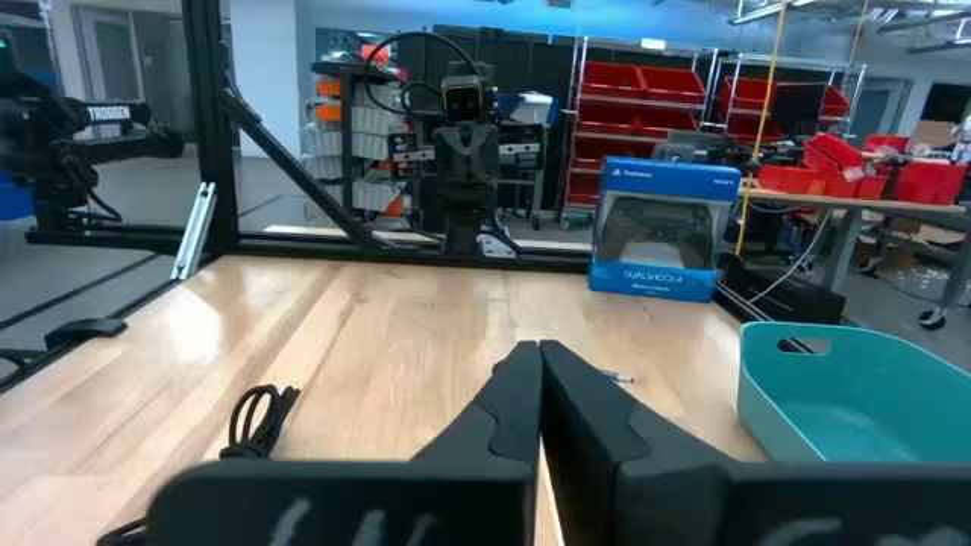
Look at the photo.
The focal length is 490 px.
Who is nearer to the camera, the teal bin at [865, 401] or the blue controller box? the teal bin
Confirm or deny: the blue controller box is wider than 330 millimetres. no
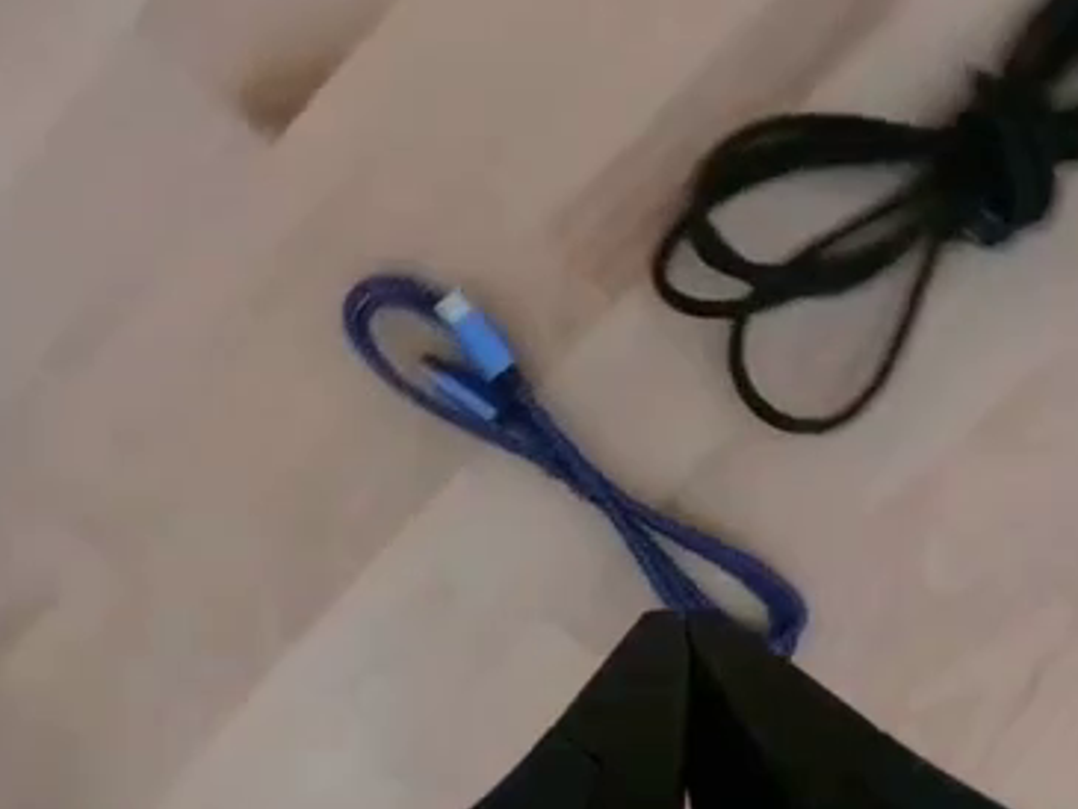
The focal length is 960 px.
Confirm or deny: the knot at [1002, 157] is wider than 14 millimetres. yes
